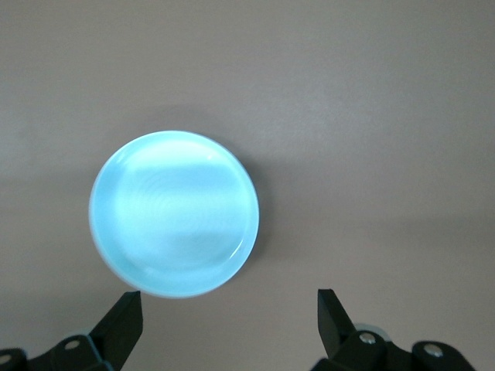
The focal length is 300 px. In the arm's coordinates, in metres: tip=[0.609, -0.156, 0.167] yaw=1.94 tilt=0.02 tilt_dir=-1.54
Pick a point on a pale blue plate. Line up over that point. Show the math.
Pale blue plate: at (174, 212)
Spot straight below the gripper: (242, 222)
Offset right in the picture ≈ -0.077 m
Offset up in the picture ≈ 0.012 m
Picture right, in the arm's axes = (cos(yaw), sin(yaw)) = (cos(1.94), sin(1.94)) = (-0.361, 0.933)
Picture up, in the arm's axes = (-sin(yaw), cos(yaw)) = (-0.933, -0.361)
Move = offset right × picture right + offset up × picture up = -0.077 × (-0.361, 0.933) + 0.012 × (-0.933, -0.361) = (0.017, -0.076) m
Target = tip + move = (0.609, -0.156) + (0.017, -0.076) = (0.626, -0.232) m
Distance to move = √(0.017² + (-0.076)²) = 0.078 m
Lined up to begin with (within 0.02 m)? 0.078 ≥ 0.02, so no
